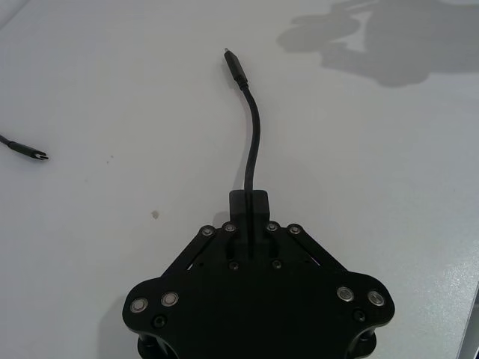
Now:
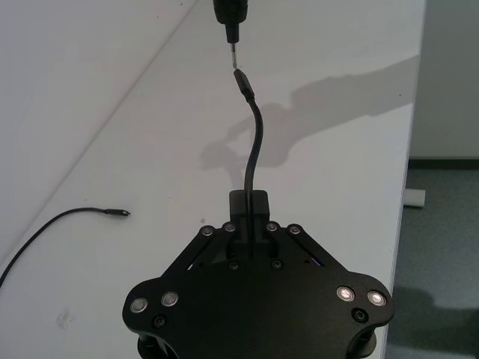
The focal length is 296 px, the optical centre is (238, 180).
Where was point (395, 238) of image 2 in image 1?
[463, 323]
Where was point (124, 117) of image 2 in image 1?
out of view
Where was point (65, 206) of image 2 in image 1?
out of view
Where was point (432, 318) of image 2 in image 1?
hidden
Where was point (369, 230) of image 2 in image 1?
[426, 297]
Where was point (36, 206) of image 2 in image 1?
out of view
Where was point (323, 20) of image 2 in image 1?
out of view
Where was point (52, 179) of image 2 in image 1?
out of view
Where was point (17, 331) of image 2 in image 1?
out of view
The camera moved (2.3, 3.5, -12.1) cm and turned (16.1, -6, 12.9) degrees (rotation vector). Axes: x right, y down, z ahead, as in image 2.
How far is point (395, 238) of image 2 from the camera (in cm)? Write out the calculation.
Match in image 1: (463, 323)
Lens distortion: small
Corrected for the turn = (463, 323) rotated by (-16.1, 6, -12.9) degrees = (614, 388)
Disparity in x = 614 - 395 = 219 px
Pixels from centre = 614 - 238 = 376 px
Depth = (focal length * move right - pixels from centre * move ahead) / disparity = (296 * 2.3 - 376 * (-12.1)) / 219 = (680.8 - (-4549.6)) / 219 = 5230.4 / 219 = 23.9 cm
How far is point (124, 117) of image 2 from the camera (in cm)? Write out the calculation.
Match in image 1: out of view, so can't triangulate
Depth by eye ~ 53.1 cm
